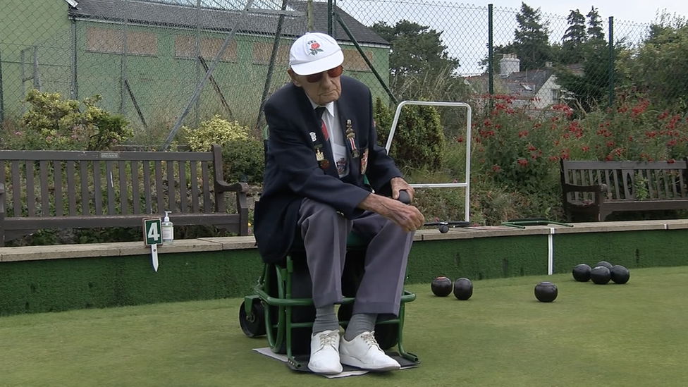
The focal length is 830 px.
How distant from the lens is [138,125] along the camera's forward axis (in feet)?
27.1

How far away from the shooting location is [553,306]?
4.50 metres

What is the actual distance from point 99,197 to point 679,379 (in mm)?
3722

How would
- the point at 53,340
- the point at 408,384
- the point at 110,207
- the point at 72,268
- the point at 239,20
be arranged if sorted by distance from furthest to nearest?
1. the point at 239,20
2. the point at 110,207
3. the point at 72,268
4. the point at 53,340
5. the point at 408,384

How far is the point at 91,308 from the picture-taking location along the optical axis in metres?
4.56

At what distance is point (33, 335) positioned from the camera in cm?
377

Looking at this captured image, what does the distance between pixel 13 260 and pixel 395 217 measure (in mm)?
2296

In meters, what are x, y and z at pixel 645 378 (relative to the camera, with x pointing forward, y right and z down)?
(2.88, 1.04, 0.64)

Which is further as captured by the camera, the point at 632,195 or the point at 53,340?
the point at 632,195

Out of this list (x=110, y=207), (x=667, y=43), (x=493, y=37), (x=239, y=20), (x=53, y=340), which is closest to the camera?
(x=53, y=340)

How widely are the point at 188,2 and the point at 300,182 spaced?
6.21m

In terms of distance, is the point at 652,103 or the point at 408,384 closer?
the point at 408,384

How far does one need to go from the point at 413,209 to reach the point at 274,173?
1.91 ft

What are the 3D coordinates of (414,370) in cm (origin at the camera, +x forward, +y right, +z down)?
(303, 26, 64)

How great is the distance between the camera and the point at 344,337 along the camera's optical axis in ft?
10.2

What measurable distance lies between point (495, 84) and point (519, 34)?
1.96 feet

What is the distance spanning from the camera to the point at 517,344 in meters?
3.49

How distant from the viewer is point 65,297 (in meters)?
4.48

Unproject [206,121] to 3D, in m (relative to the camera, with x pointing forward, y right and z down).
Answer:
(7.87, -1.30, -0.68)

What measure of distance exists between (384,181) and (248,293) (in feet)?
6.15

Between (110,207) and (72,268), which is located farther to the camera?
(110,207)

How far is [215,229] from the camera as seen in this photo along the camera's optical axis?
5.81 m

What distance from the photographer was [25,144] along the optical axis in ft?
21.0
